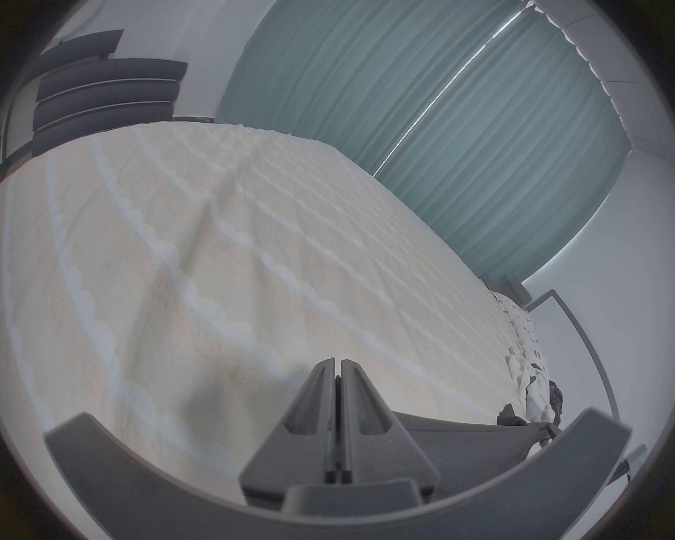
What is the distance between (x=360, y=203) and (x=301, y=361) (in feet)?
1.452

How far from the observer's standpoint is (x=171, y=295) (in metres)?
0.102

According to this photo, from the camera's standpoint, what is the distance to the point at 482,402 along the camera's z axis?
0.231 m

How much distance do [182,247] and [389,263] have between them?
31.2 cm

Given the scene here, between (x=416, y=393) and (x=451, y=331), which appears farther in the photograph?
(x=451, y=331)

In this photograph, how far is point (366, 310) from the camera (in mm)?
215

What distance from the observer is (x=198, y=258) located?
0.437 ft

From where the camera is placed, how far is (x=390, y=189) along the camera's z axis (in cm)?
129.8

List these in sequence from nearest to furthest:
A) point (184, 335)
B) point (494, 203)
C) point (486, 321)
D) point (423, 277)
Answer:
point (184, 335) → point (423, 277) → point (486, 321) → point (494, 203)

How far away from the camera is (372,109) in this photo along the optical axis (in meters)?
1.015

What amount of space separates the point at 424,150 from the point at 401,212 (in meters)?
0.731

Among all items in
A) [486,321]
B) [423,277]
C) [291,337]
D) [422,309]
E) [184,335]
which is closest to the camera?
[184,335]

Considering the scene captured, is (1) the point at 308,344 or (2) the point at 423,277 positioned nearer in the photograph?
(1) the point at 308,344

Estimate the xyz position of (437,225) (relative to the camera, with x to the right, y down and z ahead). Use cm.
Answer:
(80.9, -36.0, 132.8)

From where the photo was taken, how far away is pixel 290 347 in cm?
13.7

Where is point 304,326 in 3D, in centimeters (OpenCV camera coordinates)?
(-2.8, 5.0, 15.6)

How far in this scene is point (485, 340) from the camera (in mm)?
423

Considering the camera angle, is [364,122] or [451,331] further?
[364,122]

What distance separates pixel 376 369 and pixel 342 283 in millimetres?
105

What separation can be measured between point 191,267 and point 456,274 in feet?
2.737

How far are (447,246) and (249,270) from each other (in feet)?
3.825

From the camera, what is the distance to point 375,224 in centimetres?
43.7

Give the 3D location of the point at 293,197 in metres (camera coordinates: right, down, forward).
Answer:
(-0.072, -0.124, 0.295)
